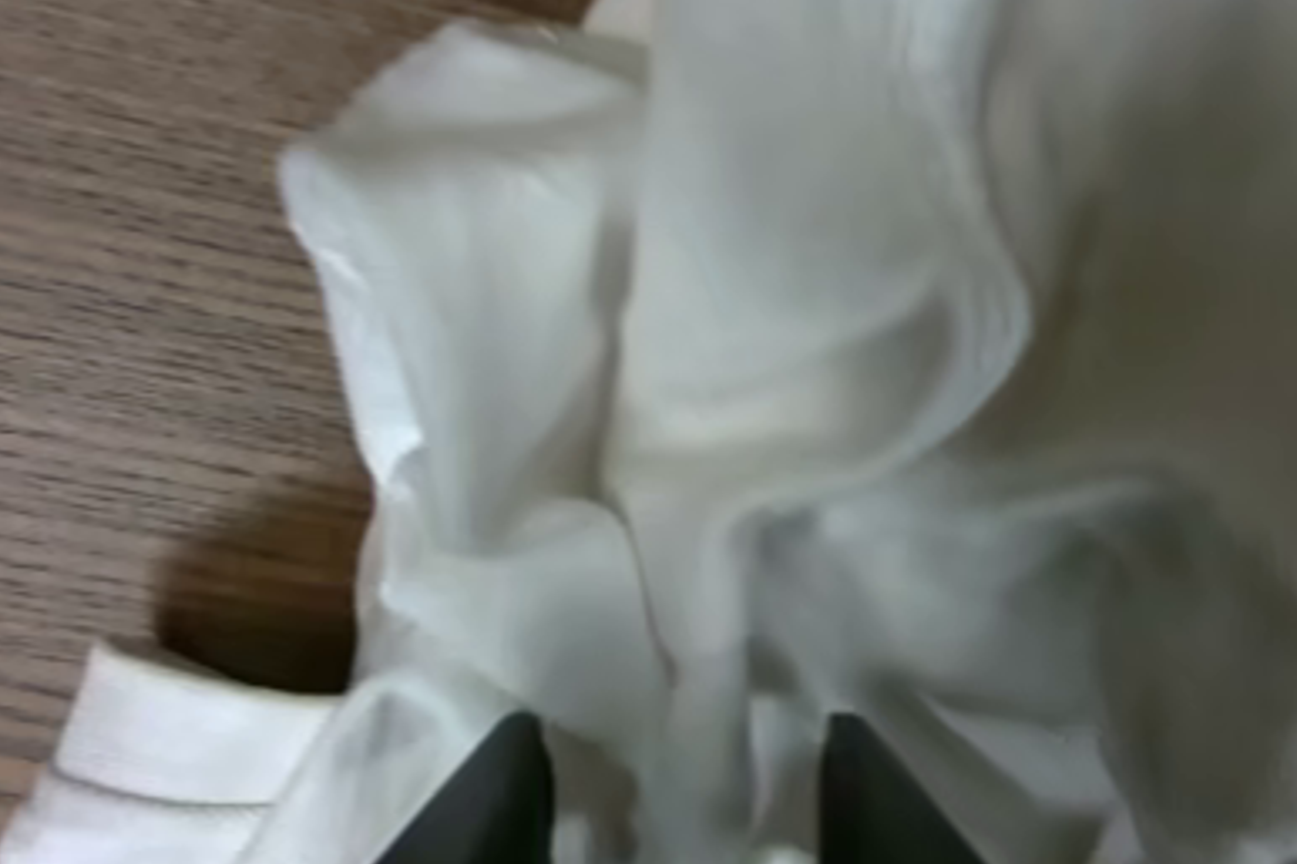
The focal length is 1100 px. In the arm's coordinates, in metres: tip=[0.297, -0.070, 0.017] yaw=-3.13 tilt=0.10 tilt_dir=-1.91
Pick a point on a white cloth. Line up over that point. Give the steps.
White cloth: at (1053, 324)
Spot straight below the gripper: (681, 751)
Offset right in the picture ≈ 0.032 m
Offset up in the picture ≈ 0.037 m
Picture right, in the arm's axes = (cos(yaw), sin(yaw)) = (cos(-3.13), sin(-3.13)) = (-1.000, -0.012)
Picture up, in the arm's axes = (-sin(yaw), cos(yaw)) = (0.012, -1.000)
Move = offset right × picture right + offset up × picture up = 0.032 × (-1.000, -0.012) + 0.037 × (0.012, -1.000) = (-0.032, -0.037) m
New position = tip + move = (0.297, -0.070) + (-0.032, -0.037) = (0.265, -0.107) m
Length of the move = √((-0.032)² + (-0.037)²) = 0.049 m
Lined up before the move (within 0.02 m)? 0.049 ≥ 0.02, so no
